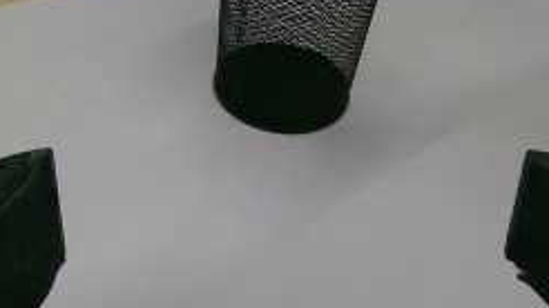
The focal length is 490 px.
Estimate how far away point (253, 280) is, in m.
0.209
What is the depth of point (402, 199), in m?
0.249
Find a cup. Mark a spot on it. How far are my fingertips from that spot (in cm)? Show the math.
Where the fingertips would meet: pixel (297, 178), depth ≈ 11.2 cm
Cup: pixel (300, 25), depth ≈ 22.5 cm
Forward = object depth − fingertip depth = 22.5 − 11.2 = 11.3 cm
Right of the fingertips ≈ 1.1 cm
Down from the fingertips ≈ -6.9 cm
Straight-line distance = √(forward² + right² + down²) = √(11.3² + 1.1² + (-6.9)²) = 13.3 cm
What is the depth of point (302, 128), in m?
0.273
